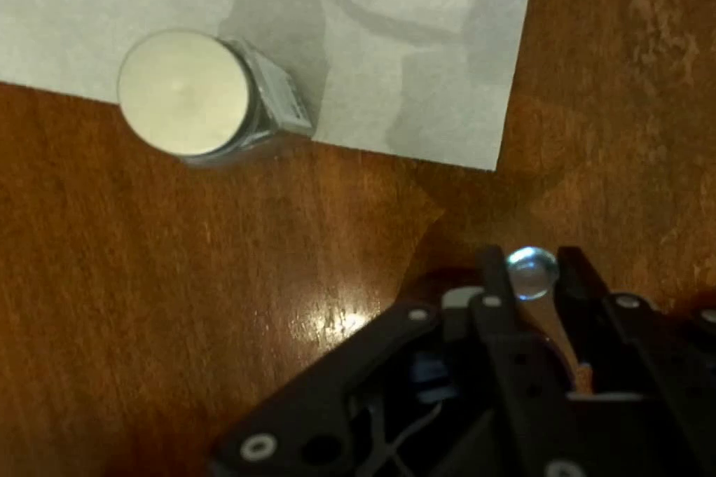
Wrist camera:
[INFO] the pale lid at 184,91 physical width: 4.2 centimeters
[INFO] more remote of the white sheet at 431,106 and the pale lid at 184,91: the white sheet
